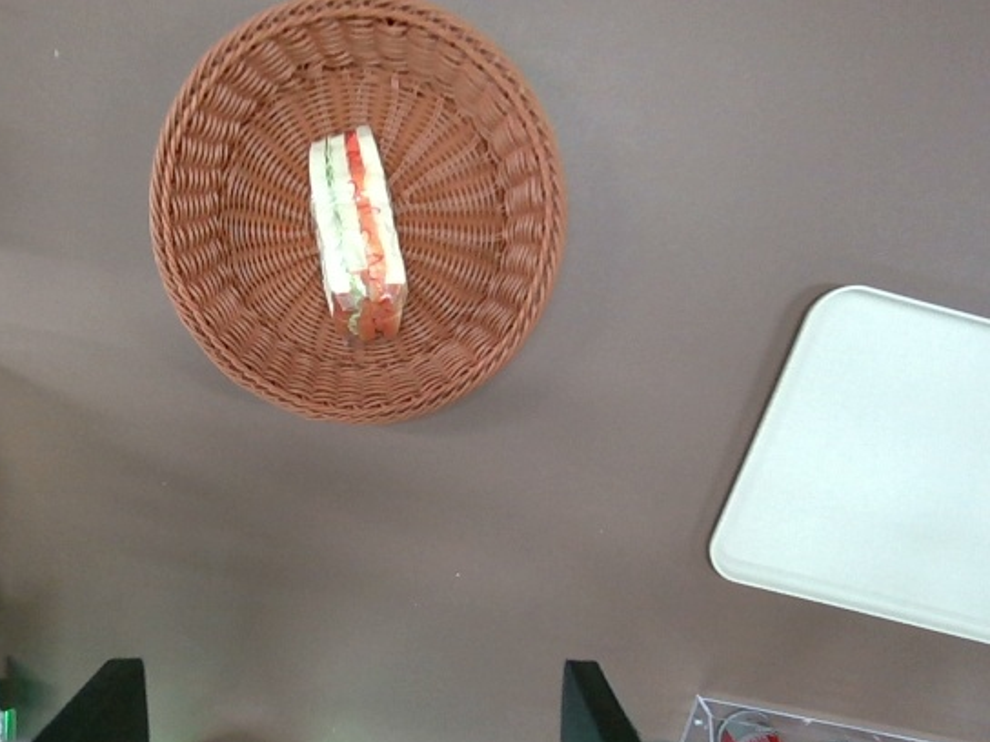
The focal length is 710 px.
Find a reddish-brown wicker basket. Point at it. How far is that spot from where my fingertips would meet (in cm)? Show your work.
Where the fingertips would meet: pixel (360, 670), depth ≈ 16.3 cm
Reddish-brown wicker basket: pixel (317, 70), depth ≈ 50.4 cm
Forward = object depth - fingertip depth = 50.4 - 16.3 = 34.1 cm
Right of the fingertips ≈ -5.6 cm
Down from the fingertips ≈ -32.1 cm
Distance = √(forward² + right² + down²) = √(34.1² + (-5.6)² + (-32.1)²) = 47.2 cm
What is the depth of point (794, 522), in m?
0.611
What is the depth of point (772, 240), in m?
0.538
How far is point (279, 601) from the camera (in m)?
0.663
